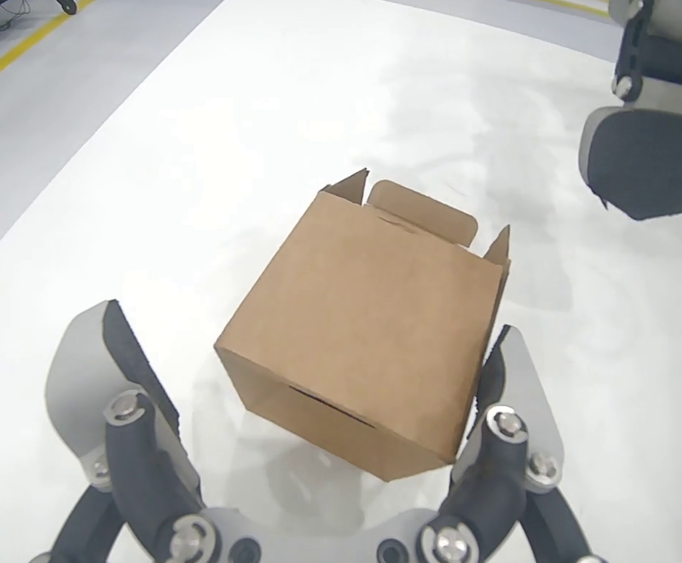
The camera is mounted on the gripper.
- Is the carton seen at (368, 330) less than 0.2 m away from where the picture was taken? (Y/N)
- Y
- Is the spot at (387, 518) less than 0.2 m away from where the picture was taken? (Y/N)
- Y
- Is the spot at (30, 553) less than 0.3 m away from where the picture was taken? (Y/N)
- Y
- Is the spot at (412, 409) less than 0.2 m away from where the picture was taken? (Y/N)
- Y
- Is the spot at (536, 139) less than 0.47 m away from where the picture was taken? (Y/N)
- Y
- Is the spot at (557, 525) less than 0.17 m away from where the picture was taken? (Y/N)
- Y
